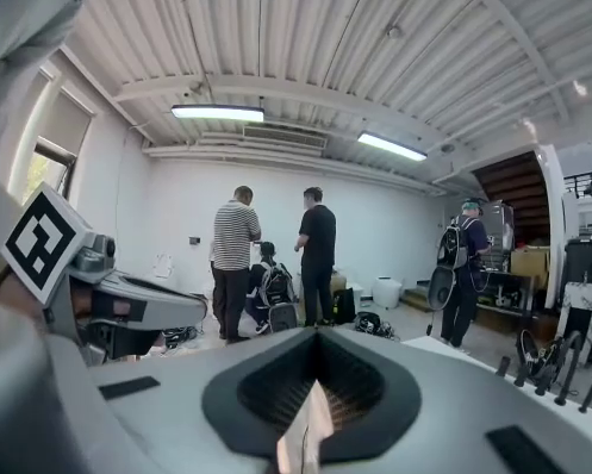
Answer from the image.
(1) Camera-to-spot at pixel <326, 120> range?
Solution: I'd say 2.33 m.
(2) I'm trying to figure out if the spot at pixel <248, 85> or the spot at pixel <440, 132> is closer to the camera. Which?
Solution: The spot at pixel <248, 85> is closest.
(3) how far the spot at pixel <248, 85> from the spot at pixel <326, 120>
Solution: Around 1.23 m, point to point.
